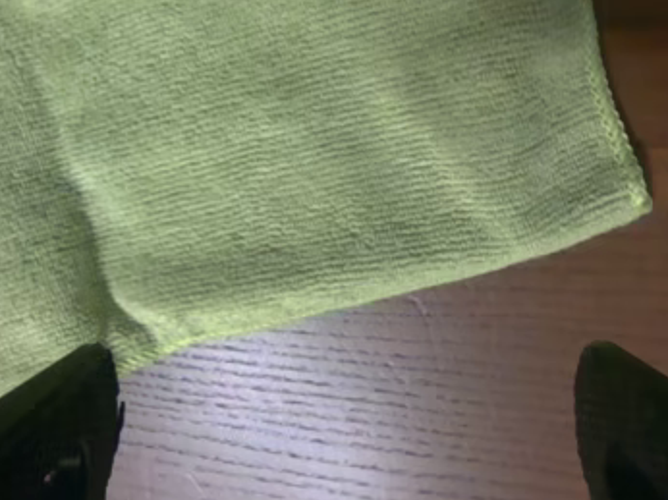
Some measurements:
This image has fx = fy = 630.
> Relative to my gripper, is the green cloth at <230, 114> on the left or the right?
Left, as far as I can tell.
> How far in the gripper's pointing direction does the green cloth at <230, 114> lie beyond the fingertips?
Looks like 8.9 cm.
